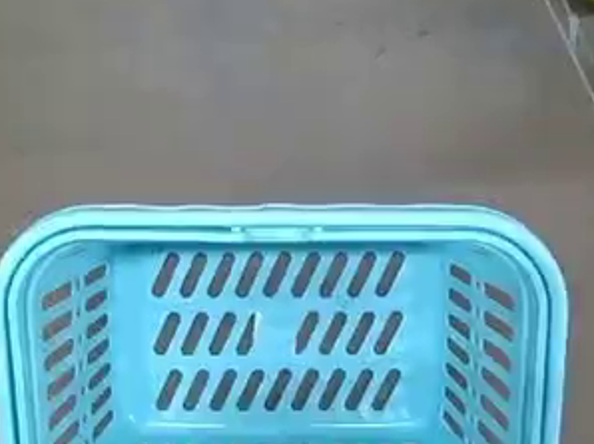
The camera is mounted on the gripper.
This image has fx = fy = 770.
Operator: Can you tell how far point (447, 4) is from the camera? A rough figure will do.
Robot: The camera is 58 cm from point (447, 4).
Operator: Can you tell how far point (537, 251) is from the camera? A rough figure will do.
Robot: The camera is 42 cm from point (537, 251).
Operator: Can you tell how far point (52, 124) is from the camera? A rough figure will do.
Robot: The camera is 59 cm from point (52, 124).
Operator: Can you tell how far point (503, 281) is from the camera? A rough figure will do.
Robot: The camera is 47 cm from point (503, 281).
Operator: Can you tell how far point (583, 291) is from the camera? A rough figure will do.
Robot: The camera is 61 cm from point (583, 291).
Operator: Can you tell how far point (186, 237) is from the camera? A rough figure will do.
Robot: The camera is 42 cm from point (186, 237).
